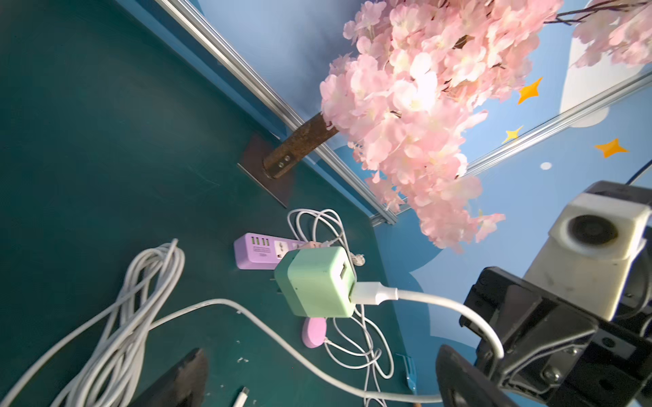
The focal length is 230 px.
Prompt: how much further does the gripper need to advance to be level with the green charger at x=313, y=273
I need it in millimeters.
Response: About 42 mm.

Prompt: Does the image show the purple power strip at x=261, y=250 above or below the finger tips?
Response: Above.

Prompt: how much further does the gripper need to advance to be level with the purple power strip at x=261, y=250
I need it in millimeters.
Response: About 247 mm.

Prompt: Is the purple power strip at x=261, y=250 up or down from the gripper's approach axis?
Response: Down.

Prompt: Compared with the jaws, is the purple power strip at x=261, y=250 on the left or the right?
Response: Left.

